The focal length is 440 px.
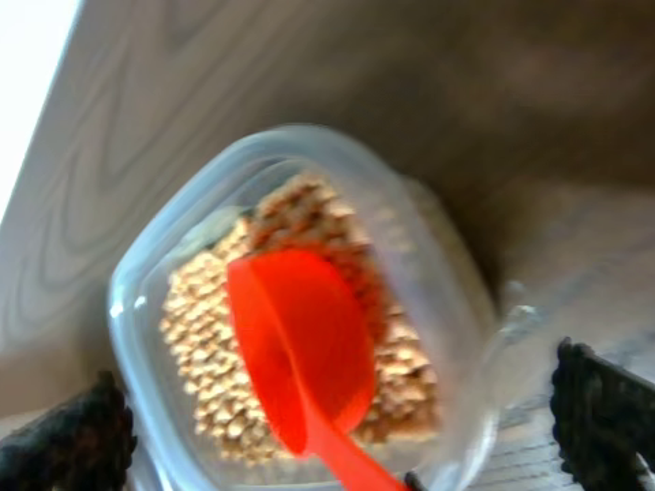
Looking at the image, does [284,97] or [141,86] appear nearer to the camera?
[284,97]

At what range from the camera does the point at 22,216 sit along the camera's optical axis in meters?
0.460

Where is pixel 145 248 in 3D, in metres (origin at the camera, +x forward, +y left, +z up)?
(0.172, 0.071, -0.001)

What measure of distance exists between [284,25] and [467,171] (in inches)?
4.27

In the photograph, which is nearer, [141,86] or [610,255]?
[610,255]

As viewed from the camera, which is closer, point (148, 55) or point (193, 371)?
point (193, 371)

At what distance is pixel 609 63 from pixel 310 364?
0.122 m

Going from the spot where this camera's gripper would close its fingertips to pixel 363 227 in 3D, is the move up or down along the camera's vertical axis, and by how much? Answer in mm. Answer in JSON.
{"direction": "up", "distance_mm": 39}

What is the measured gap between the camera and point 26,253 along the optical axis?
1.552 ft

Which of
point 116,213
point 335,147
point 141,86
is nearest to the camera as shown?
point 335,147

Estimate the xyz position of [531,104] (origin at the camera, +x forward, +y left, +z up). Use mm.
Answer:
(142, -66, 46)

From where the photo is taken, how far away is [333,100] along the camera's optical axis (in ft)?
0.623

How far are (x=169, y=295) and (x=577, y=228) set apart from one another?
0.544 ft

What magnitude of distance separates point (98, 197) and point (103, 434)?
0.981ft

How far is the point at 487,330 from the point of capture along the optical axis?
0.514ft

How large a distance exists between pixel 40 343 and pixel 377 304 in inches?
20.11

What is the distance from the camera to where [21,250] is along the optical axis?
0.484m

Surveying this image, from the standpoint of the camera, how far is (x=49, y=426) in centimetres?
7.5

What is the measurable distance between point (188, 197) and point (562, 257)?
125 mm

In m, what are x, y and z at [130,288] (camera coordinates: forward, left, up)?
(0.191, 0.085, -0.019)

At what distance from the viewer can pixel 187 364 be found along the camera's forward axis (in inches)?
8.05

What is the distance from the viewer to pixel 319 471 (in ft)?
0.517

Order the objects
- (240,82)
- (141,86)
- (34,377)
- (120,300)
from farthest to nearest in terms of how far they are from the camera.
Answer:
(34,377)
(141,86)
(240,82)
(120,300)

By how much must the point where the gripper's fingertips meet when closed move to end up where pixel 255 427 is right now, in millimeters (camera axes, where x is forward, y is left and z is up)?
(92, 30, -43)

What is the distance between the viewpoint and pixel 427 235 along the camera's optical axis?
107 mm

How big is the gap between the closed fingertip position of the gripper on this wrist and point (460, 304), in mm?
39

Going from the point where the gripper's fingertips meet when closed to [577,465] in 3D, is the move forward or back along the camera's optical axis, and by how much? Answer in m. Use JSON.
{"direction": "back", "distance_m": 0.020}
